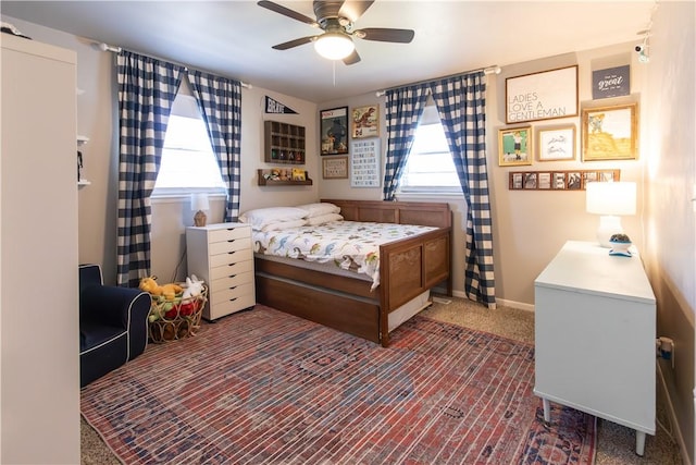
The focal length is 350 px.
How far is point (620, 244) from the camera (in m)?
2.402
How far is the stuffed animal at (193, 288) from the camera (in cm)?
297.5
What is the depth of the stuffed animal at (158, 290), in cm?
282.0
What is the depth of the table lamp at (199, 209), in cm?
341.4
